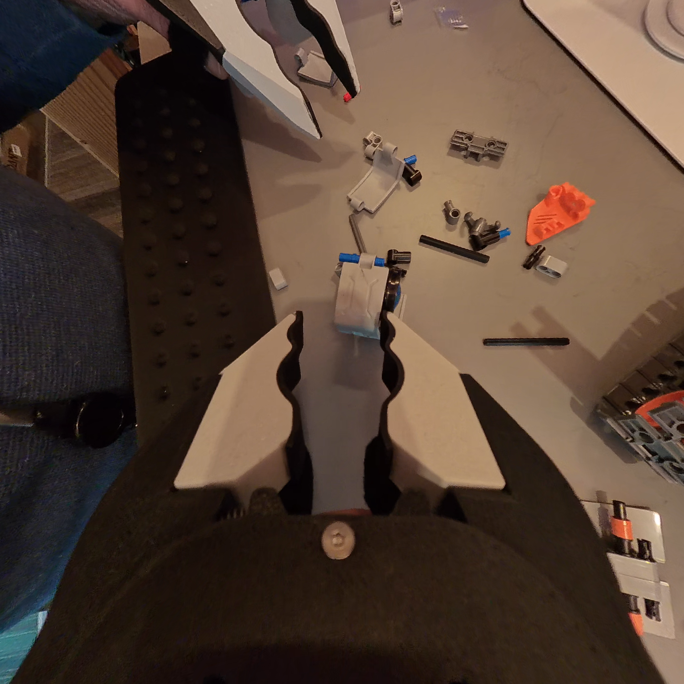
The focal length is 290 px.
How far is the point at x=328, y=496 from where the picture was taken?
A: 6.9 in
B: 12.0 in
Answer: A
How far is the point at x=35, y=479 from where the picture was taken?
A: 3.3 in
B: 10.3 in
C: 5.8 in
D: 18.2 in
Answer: C
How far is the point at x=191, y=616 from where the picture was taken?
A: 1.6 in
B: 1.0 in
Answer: A
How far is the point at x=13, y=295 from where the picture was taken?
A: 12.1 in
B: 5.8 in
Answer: B
